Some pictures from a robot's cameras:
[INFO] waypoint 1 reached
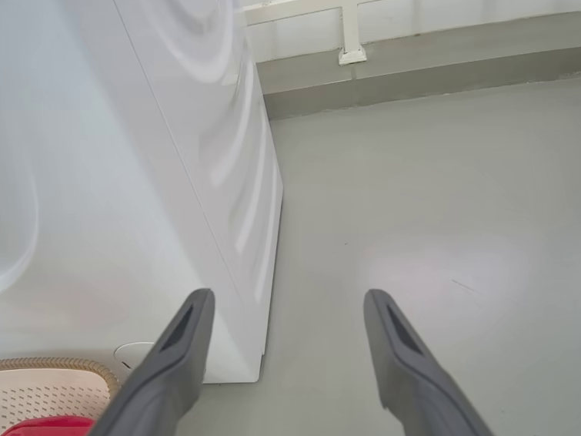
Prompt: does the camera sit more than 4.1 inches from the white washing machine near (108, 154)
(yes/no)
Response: Yes

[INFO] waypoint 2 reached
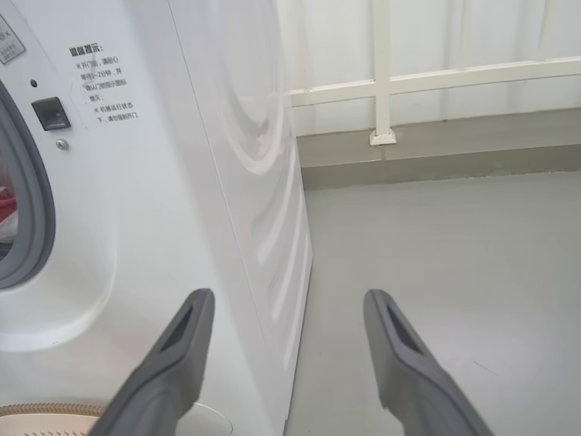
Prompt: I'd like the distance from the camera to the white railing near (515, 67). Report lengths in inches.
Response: 42.1

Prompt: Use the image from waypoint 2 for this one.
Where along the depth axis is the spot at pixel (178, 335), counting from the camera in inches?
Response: 3.4

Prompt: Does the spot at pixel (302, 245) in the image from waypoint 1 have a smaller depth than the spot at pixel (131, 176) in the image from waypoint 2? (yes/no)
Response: No

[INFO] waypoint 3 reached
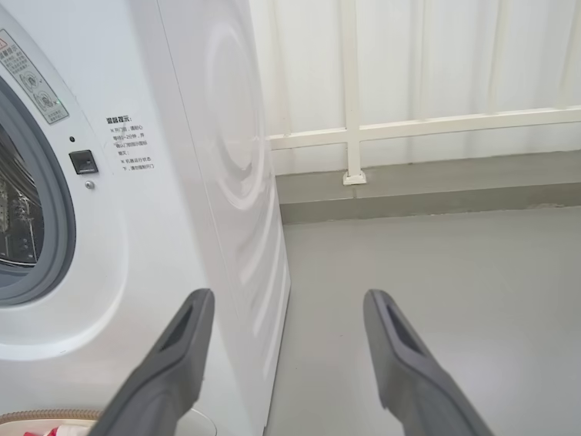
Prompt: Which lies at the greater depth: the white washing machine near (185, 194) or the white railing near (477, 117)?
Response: white railing

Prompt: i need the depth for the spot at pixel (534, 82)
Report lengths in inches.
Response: 47.1

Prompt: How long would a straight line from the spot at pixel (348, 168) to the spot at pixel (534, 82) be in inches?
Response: 23.5

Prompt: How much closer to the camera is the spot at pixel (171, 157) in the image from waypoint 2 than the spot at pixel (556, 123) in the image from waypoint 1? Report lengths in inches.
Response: 23.0

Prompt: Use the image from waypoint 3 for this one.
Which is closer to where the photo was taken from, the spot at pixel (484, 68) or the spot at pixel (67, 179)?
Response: spot at pixel (67, 179)

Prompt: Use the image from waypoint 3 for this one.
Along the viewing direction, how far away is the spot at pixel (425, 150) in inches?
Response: 54.0

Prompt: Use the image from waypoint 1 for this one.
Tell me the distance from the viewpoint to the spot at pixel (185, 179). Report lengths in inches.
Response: 12.7

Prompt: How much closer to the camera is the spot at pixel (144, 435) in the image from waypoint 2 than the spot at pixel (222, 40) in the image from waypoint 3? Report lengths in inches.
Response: 17.3

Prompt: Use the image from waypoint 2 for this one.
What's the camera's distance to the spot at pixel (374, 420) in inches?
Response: 20.0

